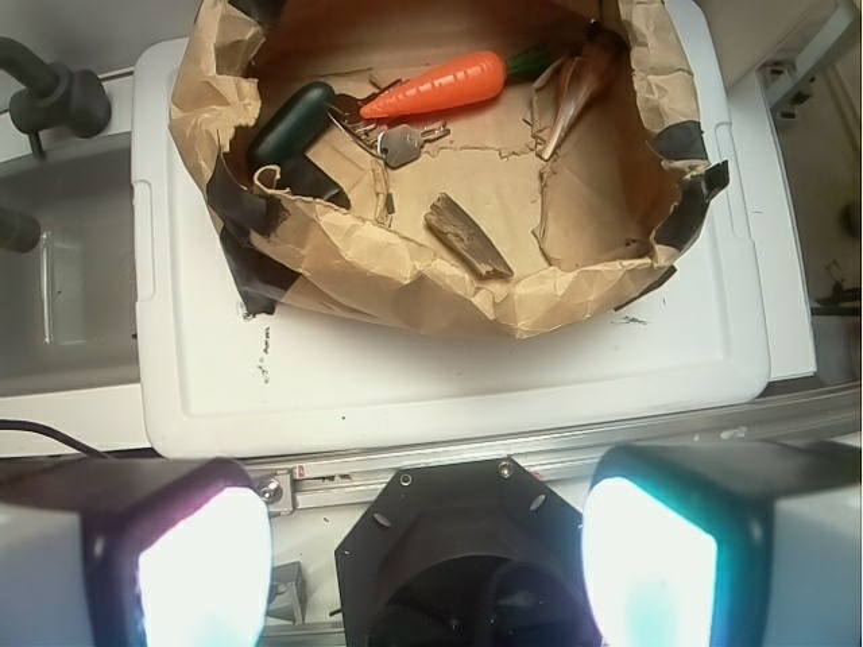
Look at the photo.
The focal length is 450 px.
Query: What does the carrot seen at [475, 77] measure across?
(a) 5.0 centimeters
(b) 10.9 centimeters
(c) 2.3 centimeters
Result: c
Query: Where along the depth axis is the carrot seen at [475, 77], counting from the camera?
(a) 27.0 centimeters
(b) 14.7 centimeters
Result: a
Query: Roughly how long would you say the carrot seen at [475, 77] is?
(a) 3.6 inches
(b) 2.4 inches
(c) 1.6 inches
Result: a
